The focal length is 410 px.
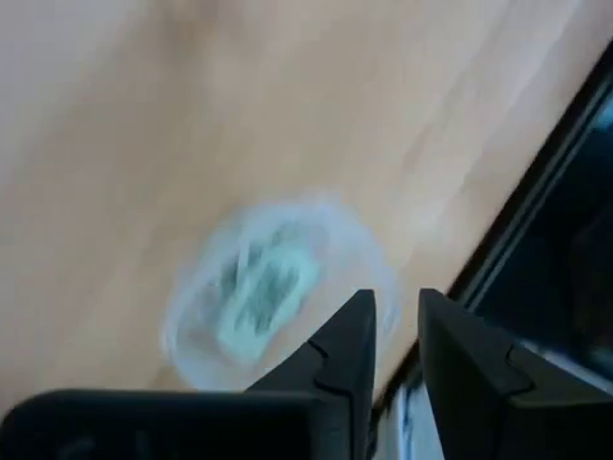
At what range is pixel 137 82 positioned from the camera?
17.2cm

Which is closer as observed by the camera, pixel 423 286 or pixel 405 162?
pixel 405 162

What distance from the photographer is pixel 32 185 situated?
167 millimetres

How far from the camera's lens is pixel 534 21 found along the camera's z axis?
0.249m

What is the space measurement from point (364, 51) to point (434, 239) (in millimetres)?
124

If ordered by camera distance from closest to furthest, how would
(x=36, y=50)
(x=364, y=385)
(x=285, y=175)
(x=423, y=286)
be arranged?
(x=364, y=385) < (x=36, y=50) < (x=285, y=175) < (x=423, y=286)

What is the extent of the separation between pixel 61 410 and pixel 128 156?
15.7cm

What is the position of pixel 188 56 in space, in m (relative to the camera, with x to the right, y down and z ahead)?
(-0.048, -0.072, 0.176)

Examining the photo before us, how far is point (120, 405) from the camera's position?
1.43 inches

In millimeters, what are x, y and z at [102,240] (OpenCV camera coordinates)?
(-85, 5, 182)

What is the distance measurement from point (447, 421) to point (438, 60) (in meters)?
0.206

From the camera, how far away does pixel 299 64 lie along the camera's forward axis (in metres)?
0.196

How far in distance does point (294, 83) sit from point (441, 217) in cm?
12.8

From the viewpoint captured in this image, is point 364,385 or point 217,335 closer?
point 364,385

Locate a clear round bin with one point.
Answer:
(267,297)

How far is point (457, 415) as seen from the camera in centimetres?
7.1

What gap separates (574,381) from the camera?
0.188 ft

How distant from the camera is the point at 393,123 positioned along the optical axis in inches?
8.93
